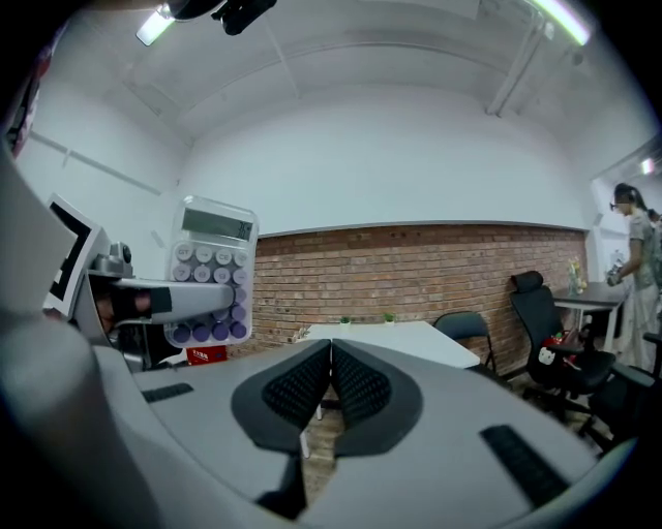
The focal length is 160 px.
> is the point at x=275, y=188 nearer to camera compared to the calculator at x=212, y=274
no
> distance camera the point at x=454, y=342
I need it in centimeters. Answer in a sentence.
From the look of it, the point at x=454, y=342 is 56.2 centimetres from the camera.
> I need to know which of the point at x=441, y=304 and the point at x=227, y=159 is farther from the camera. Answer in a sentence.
Measured from the camera, the farther of the point at x=441, y=304 and the point at x=227, y=159 is the point at x=227, y=159.
